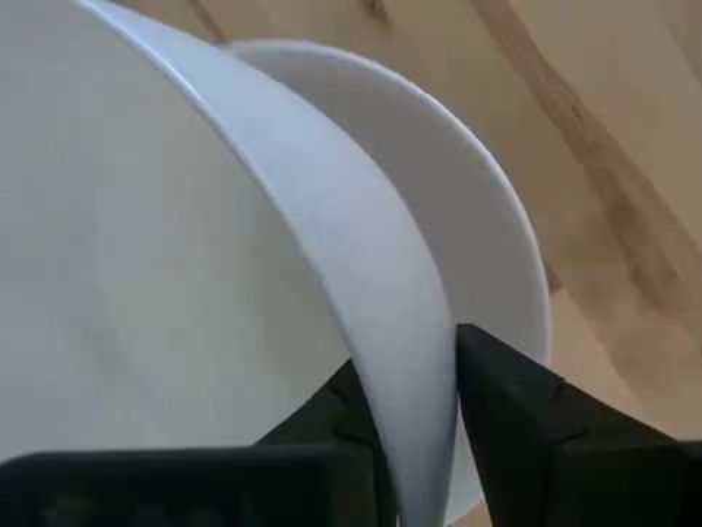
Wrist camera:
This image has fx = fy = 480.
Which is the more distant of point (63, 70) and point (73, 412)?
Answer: point (73, 412)
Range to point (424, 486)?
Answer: 3.0 in
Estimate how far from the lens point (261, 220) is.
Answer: 5.3 in
